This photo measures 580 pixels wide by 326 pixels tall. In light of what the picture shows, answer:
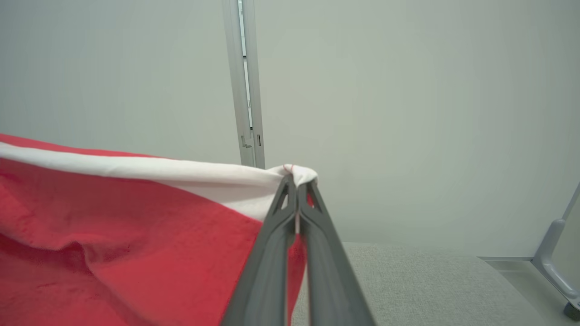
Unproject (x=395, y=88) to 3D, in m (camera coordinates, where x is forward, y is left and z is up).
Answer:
(0.599, -0.286, 0.200)

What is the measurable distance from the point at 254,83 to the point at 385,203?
0.548m

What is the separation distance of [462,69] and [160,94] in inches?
32.65

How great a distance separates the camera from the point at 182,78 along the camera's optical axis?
2.034 feet

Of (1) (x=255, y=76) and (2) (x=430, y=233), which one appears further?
(2) (x=430, y=233)

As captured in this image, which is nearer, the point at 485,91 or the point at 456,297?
the point at 456,297

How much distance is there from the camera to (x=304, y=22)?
559 mm

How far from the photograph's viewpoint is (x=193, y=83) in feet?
2.043

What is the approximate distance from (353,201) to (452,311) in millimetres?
439

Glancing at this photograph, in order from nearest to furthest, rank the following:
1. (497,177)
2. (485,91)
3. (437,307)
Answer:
(437,307) → (485,91) → (497,177)

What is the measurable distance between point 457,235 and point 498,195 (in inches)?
7.10

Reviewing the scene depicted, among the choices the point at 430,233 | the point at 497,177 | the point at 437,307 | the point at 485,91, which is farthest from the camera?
the point at 430,233

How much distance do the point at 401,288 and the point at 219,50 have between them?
25.86 inches

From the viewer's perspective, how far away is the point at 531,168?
64.4cm

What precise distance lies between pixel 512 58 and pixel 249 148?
2.454 feet

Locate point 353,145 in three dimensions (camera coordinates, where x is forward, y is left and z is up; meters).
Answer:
(0.662, -0.190, 0.052)

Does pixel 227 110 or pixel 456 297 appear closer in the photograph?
pixel 456 297

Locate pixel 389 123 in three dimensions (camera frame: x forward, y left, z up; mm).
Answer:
(632, -285, 111)

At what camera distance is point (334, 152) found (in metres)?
0.675

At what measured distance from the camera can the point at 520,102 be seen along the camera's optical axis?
58.3 centimetres

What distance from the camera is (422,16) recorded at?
0.537 m

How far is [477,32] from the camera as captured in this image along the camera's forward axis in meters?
0.537

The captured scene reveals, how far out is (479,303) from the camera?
12.29 inches
